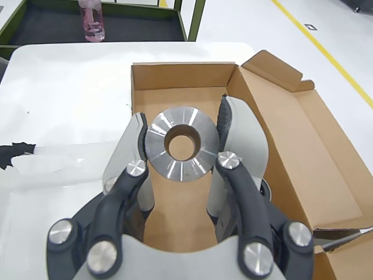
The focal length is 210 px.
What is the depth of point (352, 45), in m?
2.098
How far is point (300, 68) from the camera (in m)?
1.645
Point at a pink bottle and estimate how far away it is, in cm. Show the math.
Position in the image: (90, 9)
Edge pixels: (80, 10), (101, 7)
Size in pixels = √((101 - 80)² + (10 - 7)²) = 21 px
True size ≈ 7.6 cm
Depth = focal length × true size / size in pixels = 210 × 7.6 / 21 = 76.0 cm
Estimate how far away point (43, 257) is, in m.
0.257
